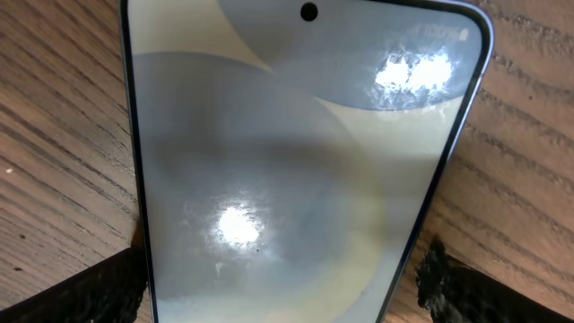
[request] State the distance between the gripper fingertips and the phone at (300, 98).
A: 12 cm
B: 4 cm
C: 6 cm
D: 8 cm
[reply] C
